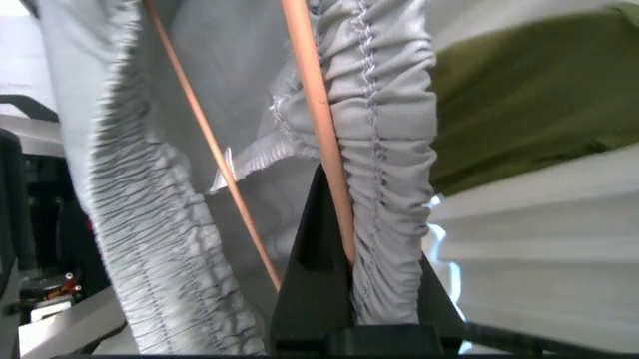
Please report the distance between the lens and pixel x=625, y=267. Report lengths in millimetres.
870 mm

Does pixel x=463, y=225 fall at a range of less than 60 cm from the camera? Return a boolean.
False

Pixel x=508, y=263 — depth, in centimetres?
115.7 cm

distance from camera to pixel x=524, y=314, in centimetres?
114.0 cm

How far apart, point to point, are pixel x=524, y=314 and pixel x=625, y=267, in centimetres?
37.7 cm

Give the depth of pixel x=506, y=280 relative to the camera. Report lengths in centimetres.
118.4 cm

